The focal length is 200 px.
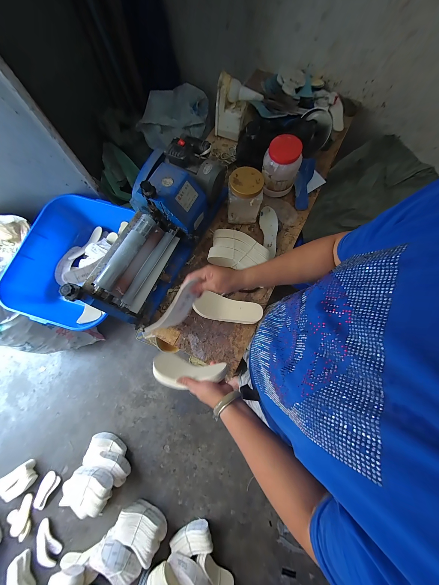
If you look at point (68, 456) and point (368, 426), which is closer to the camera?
point (368, 426)

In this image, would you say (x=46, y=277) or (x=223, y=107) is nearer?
(x=223, y=107)

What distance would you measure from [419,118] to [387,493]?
1523 mm

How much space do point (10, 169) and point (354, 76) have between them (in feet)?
5.246

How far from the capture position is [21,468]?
1.183 m

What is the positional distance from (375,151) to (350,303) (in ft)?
4.478

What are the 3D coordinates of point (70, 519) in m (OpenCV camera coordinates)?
(-0.858, 1.307, 1.138)

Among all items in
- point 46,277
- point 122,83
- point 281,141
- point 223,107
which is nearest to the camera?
point 281,141

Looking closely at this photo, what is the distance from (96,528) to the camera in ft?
3.662

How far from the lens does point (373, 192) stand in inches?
49.41

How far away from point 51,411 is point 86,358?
1.217 ft

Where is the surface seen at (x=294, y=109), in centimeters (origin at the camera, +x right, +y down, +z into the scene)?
(35.3, -86.0, 93.1)

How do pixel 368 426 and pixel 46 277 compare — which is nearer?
pixel 368 426

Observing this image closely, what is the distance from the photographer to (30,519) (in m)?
1.133

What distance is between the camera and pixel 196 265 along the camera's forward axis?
78.1 centimetres

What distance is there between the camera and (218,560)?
1089mm

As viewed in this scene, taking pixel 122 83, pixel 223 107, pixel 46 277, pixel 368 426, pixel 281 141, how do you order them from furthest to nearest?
pixel 122 83
pixel 46 277
pixel 223 107
pixel 281 141
pixel 368 426

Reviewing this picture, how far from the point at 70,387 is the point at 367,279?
1.732m

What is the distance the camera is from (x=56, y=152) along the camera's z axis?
0.795 m

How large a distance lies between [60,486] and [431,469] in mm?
1825

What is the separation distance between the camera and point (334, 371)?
7.96 inches

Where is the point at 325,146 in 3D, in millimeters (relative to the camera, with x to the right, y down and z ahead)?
(485, -668, 906)

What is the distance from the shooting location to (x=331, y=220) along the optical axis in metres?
1.241
